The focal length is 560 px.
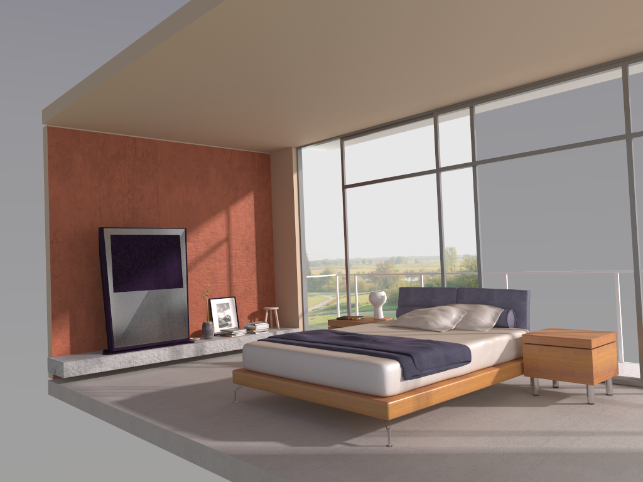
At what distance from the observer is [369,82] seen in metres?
5.80

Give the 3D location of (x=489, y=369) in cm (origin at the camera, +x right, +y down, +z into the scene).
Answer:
(148, 113, 491)

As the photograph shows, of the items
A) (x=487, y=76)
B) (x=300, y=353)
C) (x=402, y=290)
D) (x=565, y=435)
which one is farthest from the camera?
(x=402, y=290)

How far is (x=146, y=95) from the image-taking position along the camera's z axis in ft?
19.5

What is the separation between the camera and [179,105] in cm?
636

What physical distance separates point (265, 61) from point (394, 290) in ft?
70.8

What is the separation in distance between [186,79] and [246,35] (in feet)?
4.05

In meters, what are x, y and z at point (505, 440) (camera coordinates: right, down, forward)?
(1.30, 1.41, 3.93)

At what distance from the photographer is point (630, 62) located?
5316mm

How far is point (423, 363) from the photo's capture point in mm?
4263

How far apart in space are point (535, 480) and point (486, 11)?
328 cm

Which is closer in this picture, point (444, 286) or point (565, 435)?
point (565, 435)

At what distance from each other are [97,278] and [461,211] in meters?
21.3

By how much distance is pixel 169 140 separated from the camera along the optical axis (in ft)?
26.5

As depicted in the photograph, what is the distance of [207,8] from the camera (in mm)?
4037

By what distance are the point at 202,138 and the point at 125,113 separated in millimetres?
1555

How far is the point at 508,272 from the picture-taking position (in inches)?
279

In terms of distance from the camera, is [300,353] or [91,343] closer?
[300,353]

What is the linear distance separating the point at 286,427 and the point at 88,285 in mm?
3976

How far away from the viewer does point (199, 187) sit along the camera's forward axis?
8.37 metres

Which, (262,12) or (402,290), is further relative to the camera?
(402,290)

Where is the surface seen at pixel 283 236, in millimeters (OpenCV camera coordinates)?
(-619, -66, 9073)

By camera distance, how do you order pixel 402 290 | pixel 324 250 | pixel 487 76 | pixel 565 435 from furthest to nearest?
1. pixel 324 250
2. pixel 402 290
3. pixel 487 76
4. pixel 565 435
